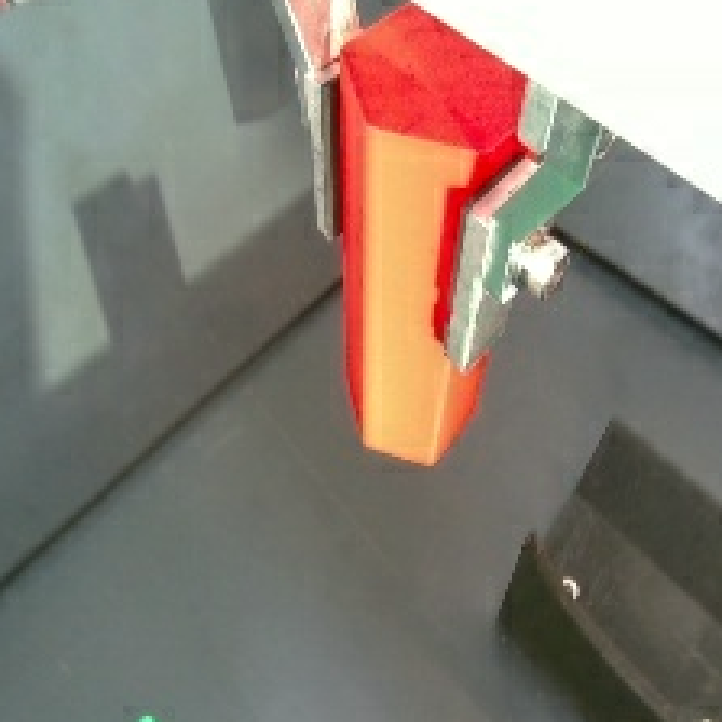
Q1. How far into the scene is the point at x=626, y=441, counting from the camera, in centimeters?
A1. 28.3

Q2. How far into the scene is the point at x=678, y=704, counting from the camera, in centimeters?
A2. 24.2

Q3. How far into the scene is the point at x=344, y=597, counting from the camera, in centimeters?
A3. 28.5

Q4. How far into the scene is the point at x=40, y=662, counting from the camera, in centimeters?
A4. 27.7

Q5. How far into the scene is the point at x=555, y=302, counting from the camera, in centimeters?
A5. 38.4

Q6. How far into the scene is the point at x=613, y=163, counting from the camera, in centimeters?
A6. 38.8

